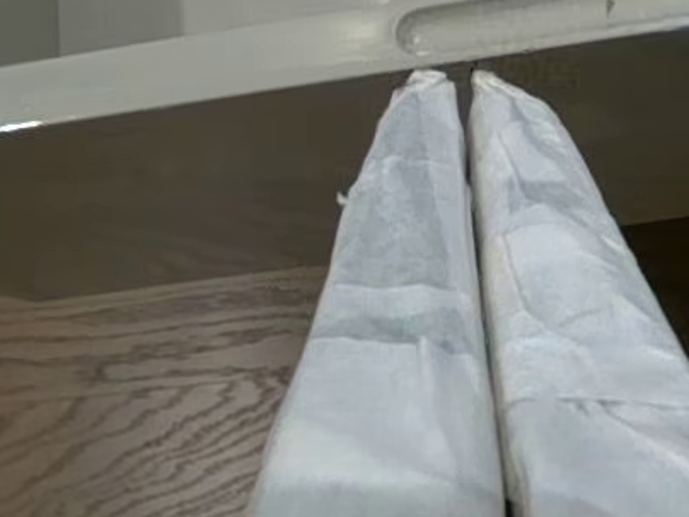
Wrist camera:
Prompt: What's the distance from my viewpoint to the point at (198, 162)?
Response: It's 34.5 centimeters away.

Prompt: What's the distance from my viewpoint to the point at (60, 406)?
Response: It's 91.7 centimeters away.

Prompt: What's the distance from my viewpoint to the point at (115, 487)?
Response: It's 89.9 centimeters away.

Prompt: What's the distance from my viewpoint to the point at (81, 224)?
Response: It's 40.7 centimeters away.

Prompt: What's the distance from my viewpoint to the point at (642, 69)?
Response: It's 29.4 centimeters away.

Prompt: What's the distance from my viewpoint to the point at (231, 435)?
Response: It's 88.6 centimeters away.

